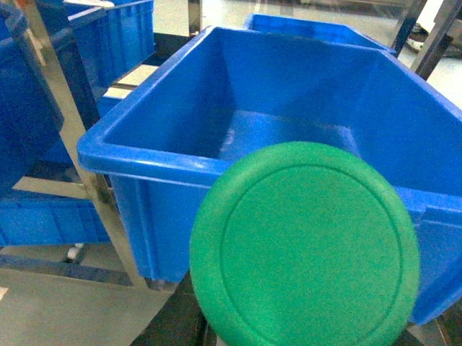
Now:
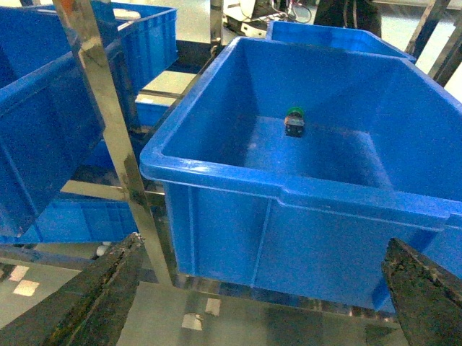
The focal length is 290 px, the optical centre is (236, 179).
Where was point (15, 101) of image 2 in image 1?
out of view
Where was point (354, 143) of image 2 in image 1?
[334, 138]
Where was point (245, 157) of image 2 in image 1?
[219, 152]
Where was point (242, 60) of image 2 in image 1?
[217, 51]
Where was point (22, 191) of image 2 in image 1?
out of view
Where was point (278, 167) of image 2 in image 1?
hidden
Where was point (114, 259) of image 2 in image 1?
on the gripper
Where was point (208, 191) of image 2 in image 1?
[157, 184]
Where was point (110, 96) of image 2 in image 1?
[58, 81]
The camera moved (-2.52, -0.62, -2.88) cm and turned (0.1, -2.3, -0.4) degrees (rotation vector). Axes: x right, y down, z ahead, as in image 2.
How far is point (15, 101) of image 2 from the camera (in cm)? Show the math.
Match in image 1: out of view, so can't triangulate
Estimated depth: about 31.5 cm
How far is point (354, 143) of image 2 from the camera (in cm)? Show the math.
Match in image 1: (334, 138)
Lens distortion: small
Without the rotation = (334, 138) rotated by (-0.1, 2.3, 0.4) degrees = (347, 139)
Parallax in x = 347 - 354 = -7 px, too small to triangulate
Estimated depth: about 63.1 cm
